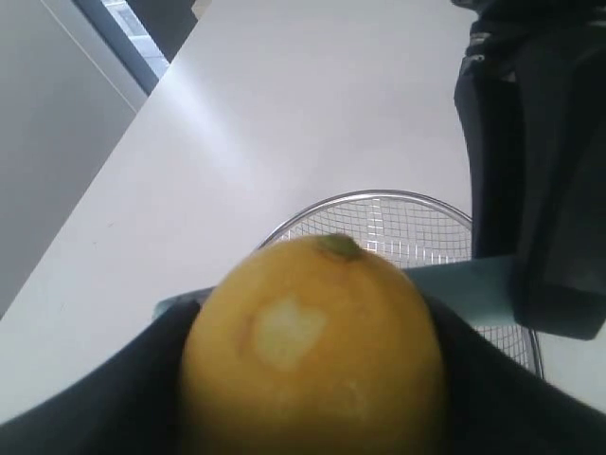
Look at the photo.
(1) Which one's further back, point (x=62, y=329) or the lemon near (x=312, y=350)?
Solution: Point (x=62, y=329) lies farther out.
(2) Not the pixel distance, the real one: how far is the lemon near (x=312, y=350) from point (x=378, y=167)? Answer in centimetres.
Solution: approx 36.9 cm
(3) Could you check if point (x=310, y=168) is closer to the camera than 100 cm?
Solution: Yep
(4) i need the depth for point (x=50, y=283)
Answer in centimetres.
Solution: Around 49.6 cm.
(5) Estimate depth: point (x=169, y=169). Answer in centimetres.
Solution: 54.0 cm, roughly.
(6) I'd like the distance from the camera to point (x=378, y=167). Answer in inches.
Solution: About 17.1 in from the camera.
